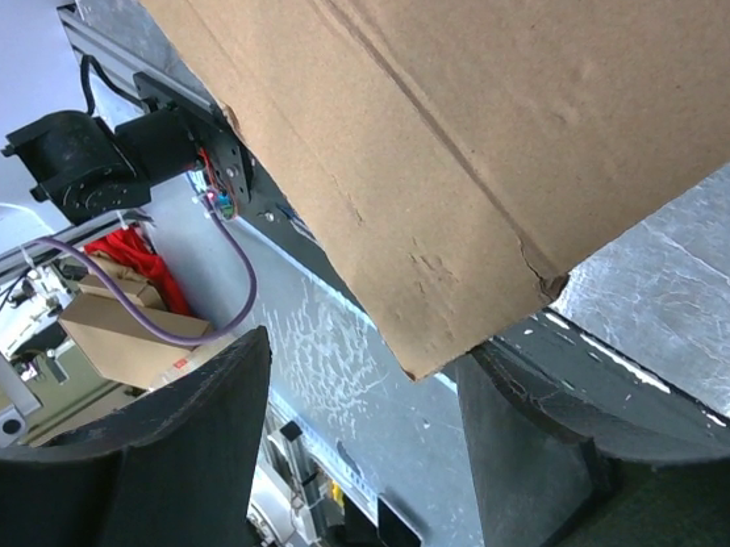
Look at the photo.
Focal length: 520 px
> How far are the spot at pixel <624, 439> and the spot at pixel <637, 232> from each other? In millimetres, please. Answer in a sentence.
Measured in 3D, the distance from the spot at pixel <624, 439> to the spot at pixel <637, 232> is 171 mm.
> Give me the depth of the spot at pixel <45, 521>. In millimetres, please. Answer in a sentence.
The spot at pixel <45, 521> is at a depth of 50 mm.
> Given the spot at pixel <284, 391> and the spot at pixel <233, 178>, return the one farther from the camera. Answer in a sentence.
In this photo, of the spot at pixel <284, 391> and the spot at pixel <233, 178>, the more distant one is the spot at pixel <284, 391>.
